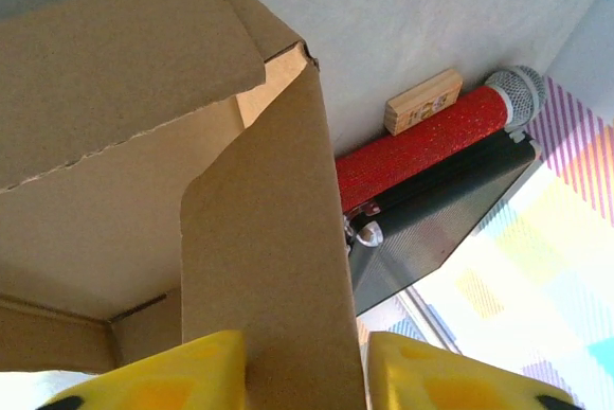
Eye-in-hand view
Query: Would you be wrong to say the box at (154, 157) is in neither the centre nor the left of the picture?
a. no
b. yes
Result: b. yes
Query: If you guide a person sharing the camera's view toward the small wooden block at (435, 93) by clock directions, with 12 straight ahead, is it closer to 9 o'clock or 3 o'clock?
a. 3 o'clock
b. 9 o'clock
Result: a. 3 o'clock
